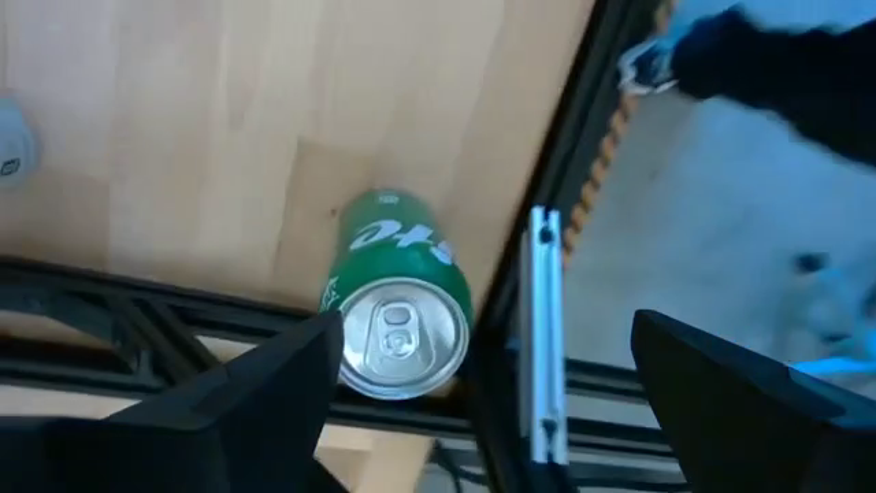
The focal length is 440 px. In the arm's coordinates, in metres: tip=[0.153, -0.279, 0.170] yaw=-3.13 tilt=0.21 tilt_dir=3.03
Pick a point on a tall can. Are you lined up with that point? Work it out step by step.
Tall can: at (397, 286)
Where the gripper would land: (398, 178)
Gap right in the image ≈ -0.014 m
Gap up in the image ≈ -0.021 m
Image right, in the arm's axes = (cos(yaw), sin(yaw)) = (cos(-3.13), sin(-3.13)) = (-1.000, -0.012)
Image up, in the arm's axes = (-sin(yaw), cos(yaw)) = (0.012, -1.000)
Move = gap right · image right + gap up · image up = -0.014 · (-1.000, -0.012) + (-0.021) · (0.012, -1.000) = (0.014, 0.021) m
New position = tip + move = (0.153, -0.279) + (0.014, 0.021) = (0.167, -0.258) m
Distance to move = √(0.014² + 0.021²) = 0.025 m
Lined up (within 0.02 m)? 0.025 ≥ 0.02, so no
